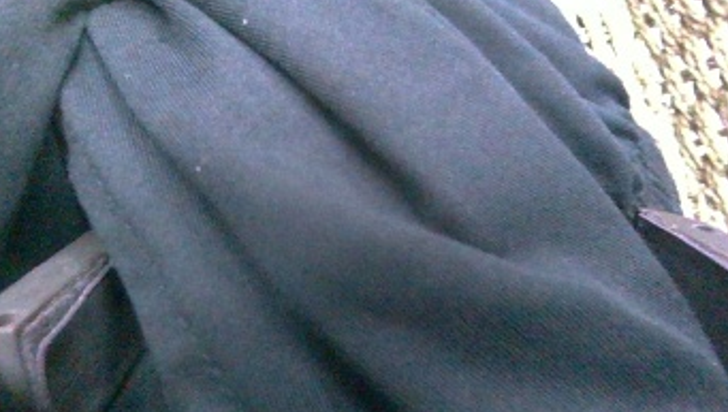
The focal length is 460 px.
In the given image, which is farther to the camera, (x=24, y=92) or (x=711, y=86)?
(x=711, y=86)

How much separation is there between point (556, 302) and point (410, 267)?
0.78 inches

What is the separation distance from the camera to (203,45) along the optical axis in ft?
0.240

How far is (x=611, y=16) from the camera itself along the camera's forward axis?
18.6 centimetres

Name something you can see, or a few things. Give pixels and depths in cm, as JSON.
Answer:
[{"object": "dark cloth", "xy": [344, 208], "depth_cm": 6.5}]

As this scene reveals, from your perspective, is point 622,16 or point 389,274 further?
point 622,16

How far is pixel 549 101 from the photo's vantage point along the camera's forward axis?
81mm

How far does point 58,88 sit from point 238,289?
4.8 cm

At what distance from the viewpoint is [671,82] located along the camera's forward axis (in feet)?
0.596

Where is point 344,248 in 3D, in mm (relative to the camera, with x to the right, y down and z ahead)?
(-3, 6, 64)

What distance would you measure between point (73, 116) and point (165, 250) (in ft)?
0.099

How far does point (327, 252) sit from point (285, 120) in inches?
0.83

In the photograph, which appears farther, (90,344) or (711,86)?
(711,86)

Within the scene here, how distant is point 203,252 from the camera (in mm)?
68

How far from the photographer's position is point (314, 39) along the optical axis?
7.1 centimetres

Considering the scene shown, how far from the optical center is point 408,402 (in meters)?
0.064

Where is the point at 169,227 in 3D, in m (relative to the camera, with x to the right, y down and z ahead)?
(-0.030, 0.003, 0.069)

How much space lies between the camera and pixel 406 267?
0.064 m
